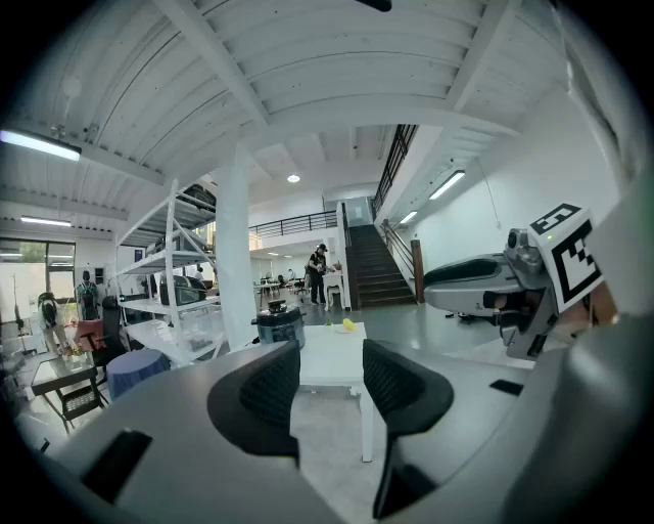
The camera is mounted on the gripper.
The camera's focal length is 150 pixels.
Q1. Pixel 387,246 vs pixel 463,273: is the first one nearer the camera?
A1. Nope.

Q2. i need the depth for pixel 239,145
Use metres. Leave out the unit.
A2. 1.29

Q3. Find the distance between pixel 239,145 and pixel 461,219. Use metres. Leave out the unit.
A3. 4.18

